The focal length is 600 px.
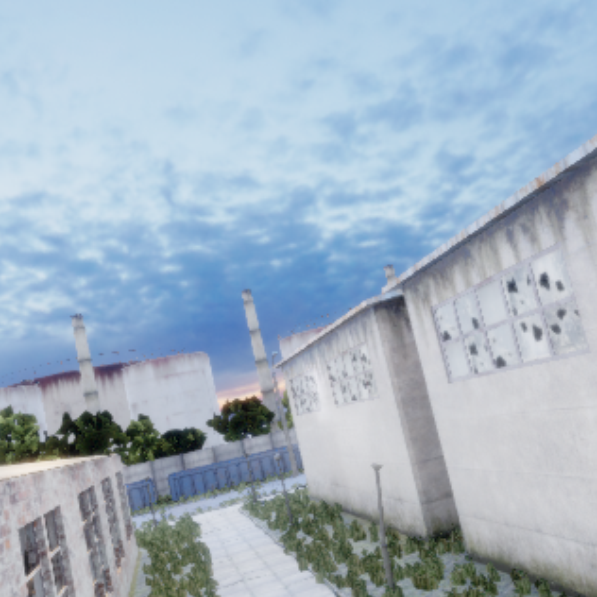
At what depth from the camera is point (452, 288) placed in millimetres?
14994

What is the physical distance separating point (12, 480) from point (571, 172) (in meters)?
10.3

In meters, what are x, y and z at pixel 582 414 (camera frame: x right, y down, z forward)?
(5.32, 2.22, 11.01)

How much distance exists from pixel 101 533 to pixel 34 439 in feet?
141

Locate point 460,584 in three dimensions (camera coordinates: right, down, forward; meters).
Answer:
(4.02, 7.15, 14.37)

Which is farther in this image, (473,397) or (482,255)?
(473,397)

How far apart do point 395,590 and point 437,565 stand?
70.5 inches

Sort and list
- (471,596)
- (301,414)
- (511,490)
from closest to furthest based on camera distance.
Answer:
1. (471,596)
2. (511,490)
3. (301,414)

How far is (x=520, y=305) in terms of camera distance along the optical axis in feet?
60.0

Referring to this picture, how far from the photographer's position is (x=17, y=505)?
28.9ft

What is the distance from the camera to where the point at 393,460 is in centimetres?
2063

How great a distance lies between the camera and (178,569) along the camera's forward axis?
22739 mm

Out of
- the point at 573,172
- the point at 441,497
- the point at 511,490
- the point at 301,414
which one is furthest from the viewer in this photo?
the point at 301,414

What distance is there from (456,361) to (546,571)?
6268mm

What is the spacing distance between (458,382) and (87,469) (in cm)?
1076

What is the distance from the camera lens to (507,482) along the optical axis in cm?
1385

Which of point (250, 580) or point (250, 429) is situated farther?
point (250, 429)

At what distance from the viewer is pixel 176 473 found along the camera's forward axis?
176 ft

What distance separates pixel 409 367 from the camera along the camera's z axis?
2005cm

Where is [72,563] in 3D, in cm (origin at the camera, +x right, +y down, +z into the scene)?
(-459, 547, 1207)

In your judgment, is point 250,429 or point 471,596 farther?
point 250,429

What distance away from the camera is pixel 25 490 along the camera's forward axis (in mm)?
9469

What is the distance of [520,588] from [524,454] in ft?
9.77
